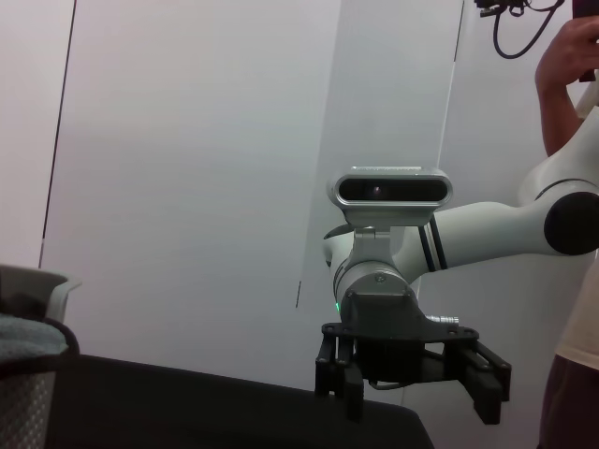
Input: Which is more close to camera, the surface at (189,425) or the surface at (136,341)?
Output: the surface at (189,425)
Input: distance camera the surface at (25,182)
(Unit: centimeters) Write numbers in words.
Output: eighty-two centimetres
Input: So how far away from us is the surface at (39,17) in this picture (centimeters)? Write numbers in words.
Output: seventy-nine centimetres
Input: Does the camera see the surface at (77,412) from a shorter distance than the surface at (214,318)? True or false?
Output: true
